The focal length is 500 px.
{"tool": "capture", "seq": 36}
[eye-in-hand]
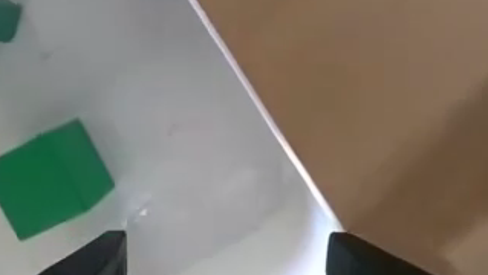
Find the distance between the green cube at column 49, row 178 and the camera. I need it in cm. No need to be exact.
18 centimetres
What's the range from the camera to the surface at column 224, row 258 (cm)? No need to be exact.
20 centimetres
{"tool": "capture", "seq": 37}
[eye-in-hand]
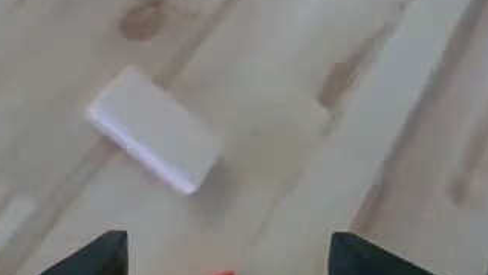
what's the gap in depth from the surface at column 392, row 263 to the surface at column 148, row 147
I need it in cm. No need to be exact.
13 centimetres
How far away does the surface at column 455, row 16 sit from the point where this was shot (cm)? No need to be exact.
37 centimetres
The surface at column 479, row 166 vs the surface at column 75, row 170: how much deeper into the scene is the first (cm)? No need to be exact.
12 centimetres
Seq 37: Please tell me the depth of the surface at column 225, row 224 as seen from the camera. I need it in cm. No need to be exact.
24 centimetres
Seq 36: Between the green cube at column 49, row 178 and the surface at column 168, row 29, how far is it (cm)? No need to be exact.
7 centimetres
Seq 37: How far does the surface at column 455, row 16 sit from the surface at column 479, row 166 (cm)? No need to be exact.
11 centimetres
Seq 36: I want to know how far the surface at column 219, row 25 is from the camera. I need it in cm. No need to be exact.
18 centimetres
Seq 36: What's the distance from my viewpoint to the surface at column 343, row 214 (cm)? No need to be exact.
19 centimetres
